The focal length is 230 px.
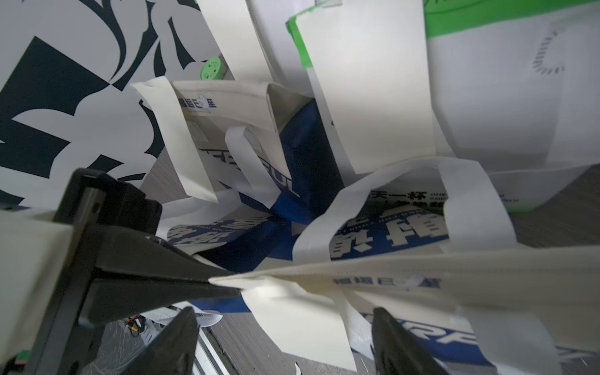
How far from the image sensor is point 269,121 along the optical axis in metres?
0.179

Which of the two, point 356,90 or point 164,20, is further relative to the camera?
point 164,20

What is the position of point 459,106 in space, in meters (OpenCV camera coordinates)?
(0.103, -0.049, 0.152)

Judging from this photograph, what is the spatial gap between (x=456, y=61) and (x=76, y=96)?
0.727 m

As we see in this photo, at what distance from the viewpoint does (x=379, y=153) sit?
190 mm

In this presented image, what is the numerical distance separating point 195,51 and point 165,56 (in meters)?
0.086

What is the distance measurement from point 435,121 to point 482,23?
0.176 ft

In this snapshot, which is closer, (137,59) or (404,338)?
(404,338)

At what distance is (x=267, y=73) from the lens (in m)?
0.313

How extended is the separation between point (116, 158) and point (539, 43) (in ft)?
2.672

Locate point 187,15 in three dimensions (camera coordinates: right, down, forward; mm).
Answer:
(-301, -429, 597)

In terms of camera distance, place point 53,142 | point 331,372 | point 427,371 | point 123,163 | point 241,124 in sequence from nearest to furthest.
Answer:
point 427,371 → point 241,124 → point 331,372 → point 53,142 → point 123,163

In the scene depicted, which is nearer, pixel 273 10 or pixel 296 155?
pixel 296 155

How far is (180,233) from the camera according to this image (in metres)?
0.249

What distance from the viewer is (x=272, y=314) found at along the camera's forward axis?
14.1 centimetres

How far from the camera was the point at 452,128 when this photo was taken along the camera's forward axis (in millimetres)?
164

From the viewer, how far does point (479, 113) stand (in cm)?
15.1

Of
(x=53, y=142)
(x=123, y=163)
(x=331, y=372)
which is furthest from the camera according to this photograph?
(x=123, y=163)

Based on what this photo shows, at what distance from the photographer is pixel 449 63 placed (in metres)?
0.137

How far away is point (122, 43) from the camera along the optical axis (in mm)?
524

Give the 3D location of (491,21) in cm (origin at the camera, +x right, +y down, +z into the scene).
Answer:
(9.6, -7.7, 11.8)

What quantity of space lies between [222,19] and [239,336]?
453mm

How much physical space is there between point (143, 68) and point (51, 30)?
0.167 metres
